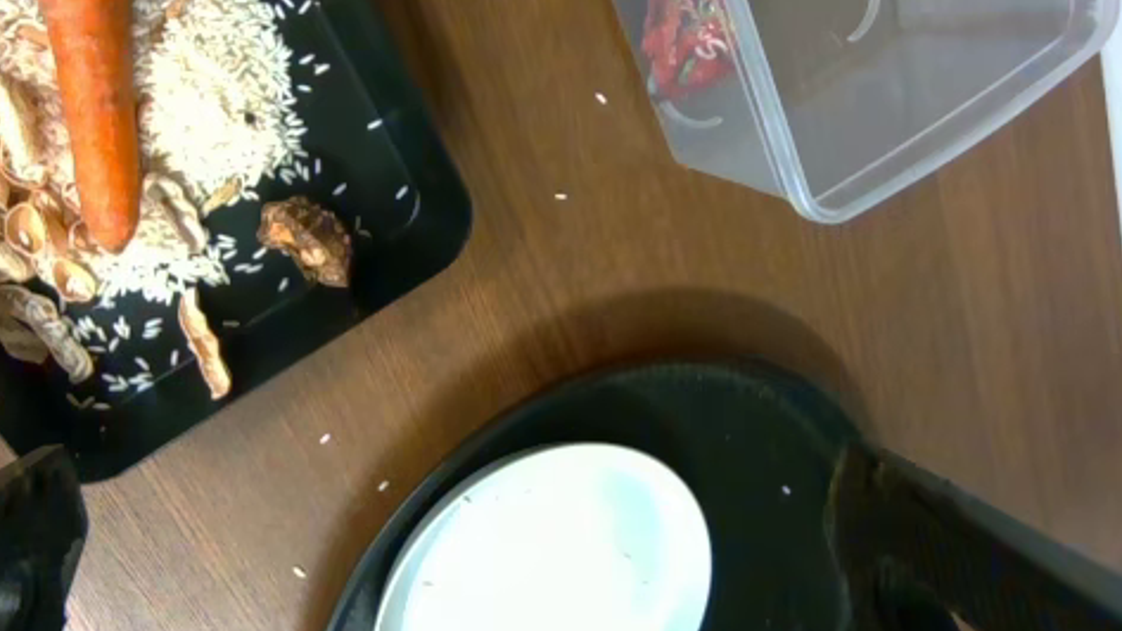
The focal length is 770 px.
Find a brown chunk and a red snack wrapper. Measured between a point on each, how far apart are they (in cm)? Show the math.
Brown chunk: at (304, 233), depth ~ 30.7 cm
Red snack wrapper: at (684, 43), depth ~ 31.5 cm
Difference across the image ~ 17.2 cm
Depth difference = 31.5 - 30.7 = 0.8 cm
Distance = sqrt(difference across the image**2 + depth difference**2) = sqrt(17.2**2 + 0.8**2) = 17.2 cm
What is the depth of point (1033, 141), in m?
0.473
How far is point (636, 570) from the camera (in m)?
0.416
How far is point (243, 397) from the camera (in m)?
0.330
